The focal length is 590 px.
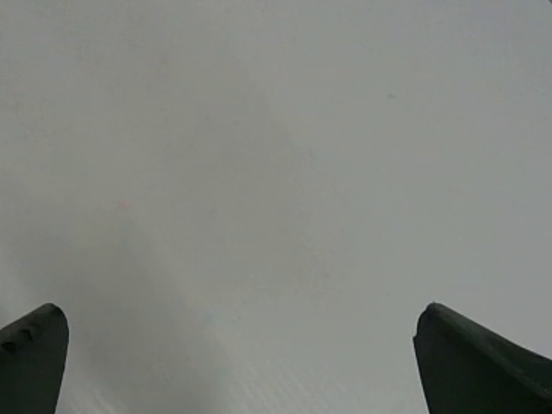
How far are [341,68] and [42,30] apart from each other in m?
0.174

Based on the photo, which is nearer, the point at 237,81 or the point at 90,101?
the point at 90,101

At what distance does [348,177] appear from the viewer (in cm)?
34.3

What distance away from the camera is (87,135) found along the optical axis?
29.7 centimetres

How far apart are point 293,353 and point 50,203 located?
14.0 cm

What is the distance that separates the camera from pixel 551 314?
0.359m

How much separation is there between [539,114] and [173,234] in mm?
271

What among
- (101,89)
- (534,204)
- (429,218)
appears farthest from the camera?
(534,204)

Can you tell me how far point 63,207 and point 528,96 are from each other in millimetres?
317

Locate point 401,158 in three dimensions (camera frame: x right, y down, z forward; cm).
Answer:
(7.5, -2.9, 36.0)

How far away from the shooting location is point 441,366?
13.1cm

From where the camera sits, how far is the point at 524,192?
15.12 inches

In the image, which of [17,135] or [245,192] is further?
[245,192]

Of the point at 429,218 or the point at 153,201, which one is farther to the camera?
the point at 429,218

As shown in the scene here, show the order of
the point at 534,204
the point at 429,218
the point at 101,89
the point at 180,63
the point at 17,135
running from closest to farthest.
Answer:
the point at 17,135
the point at 101,89
the point at 180,63
the point at 429,218
the point at 534,204

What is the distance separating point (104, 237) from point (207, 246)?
5.2 cm

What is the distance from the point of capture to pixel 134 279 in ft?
0.919

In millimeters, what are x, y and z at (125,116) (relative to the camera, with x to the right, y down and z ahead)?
(-79, -48, 308)

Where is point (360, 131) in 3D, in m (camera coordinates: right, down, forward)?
(0.050, -0.045, 0.357)

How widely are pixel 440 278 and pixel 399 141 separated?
0.086 meters

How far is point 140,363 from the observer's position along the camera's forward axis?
0.268 m

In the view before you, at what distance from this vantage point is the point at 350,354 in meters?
0.305

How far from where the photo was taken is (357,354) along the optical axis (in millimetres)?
306
